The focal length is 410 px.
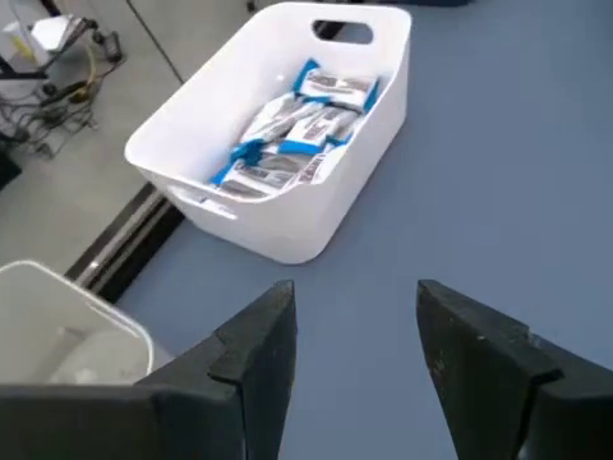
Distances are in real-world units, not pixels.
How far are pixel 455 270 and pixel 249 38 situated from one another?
0.805 ft

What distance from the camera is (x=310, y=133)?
0.32m

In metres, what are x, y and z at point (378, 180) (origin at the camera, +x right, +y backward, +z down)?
(0.055, -0.315, -0.037)

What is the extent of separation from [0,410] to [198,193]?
22.3cm

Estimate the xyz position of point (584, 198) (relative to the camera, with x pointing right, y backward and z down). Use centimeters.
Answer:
(18.1, -26.3, -2.0)

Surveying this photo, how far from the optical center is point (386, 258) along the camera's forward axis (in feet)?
0.90

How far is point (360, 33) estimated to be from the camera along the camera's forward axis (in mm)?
439

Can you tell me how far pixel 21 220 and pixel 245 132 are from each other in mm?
1858

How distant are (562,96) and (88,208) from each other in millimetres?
1789

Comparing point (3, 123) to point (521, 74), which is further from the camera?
point (3, 123)

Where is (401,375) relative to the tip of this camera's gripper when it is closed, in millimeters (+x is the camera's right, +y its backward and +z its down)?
(40, -120, 61)

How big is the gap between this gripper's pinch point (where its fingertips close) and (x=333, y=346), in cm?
14.9

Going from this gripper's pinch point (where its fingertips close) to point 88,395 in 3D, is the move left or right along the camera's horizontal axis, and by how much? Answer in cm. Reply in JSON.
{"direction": "left", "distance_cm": 3.2}

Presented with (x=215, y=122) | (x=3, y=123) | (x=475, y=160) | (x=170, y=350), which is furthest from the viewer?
(x=3, y=123)

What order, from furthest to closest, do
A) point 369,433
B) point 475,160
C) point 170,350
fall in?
1. point 475,160
2. point 170,350
3. point 369,433

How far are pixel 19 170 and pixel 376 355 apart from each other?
231.7 cm

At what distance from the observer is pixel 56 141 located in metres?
2.11

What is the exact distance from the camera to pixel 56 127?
2.18 metres

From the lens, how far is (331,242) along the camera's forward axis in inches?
11.55

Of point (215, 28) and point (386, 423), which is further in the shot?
point (215, 28)

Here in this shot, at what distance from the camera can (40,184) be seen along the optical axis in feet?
6.29

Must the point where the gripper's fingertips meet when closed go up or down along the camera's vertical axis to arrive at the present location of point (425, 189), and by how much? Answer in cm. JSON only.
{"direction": "up", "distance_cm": 5.0}

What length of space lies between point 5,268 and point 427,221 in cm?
25.9

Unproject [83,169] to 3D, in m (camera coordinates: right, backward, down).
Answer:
(-1.012, -1.906, -0.275)

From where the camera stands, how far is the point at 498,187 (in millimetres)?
285

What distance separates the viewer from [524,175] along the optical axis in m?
0.28

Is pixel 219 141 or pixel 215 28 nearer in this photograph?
pixel 219 141
